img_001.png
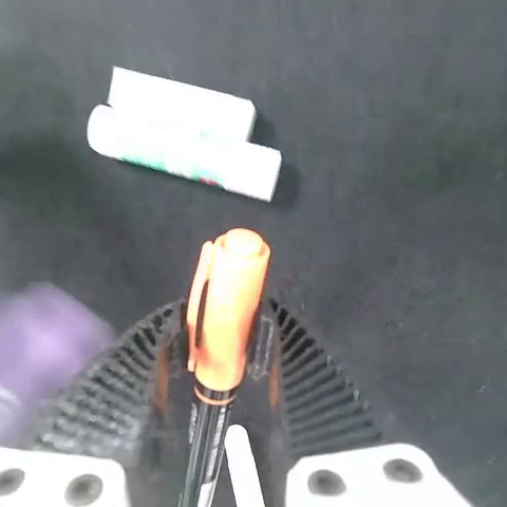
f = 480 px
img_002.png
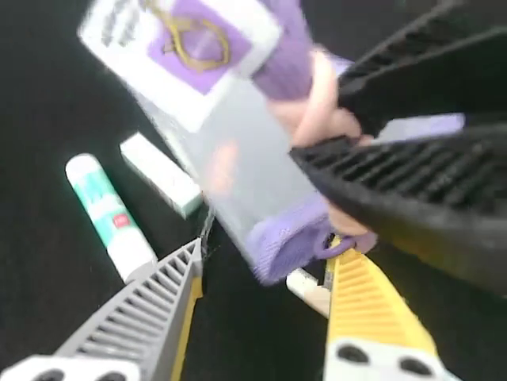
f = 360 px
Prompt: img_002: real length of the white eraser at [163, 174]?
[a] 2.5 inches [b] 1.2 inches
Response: [a]

